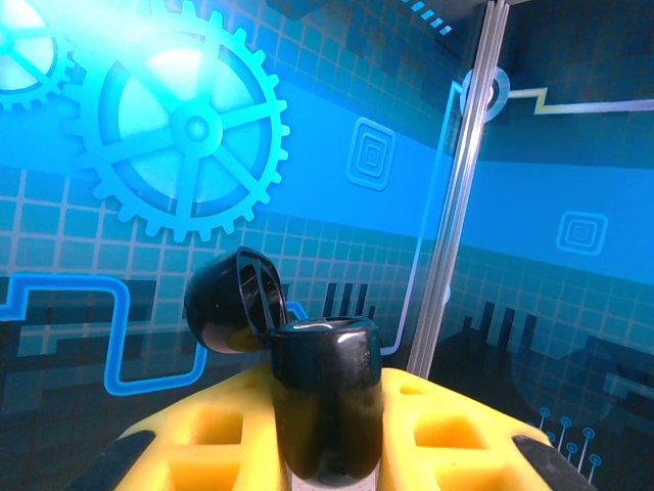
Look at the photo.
More than 400 millimeters between the camera and the spot at (234, 204)? True or false?

true

I need the actual distance from the black case located at (325, 400) to the spot at (215, 207), not the on-screen one.

about 506 millimeters

For this image, determine the depth of the black case located at (325, 400).

about 66 millimeters

Does the spot at (597, 389) fall at a range of less than 1000 millimeters from the camera? True or false?

true

